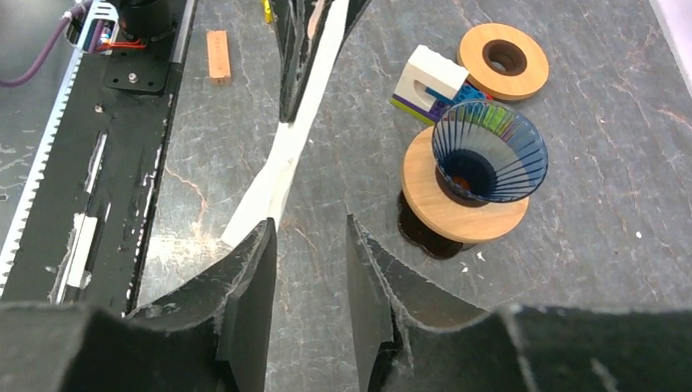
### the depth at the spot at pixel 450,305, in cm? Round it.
approx. 8 centimetres

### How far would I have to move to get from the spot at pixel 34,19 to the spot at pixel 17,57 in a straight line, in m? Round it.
approx. 0.06 metres

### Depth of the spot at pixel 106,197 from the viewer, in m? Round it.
approx. 0.43 metres

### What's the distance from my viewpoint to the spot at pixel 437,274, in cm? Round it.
approx. 47 centimetres

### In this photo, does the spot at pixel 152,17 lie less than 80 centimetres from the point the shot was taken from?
yes

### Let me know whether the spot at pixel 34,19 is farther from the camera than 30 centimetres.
yes

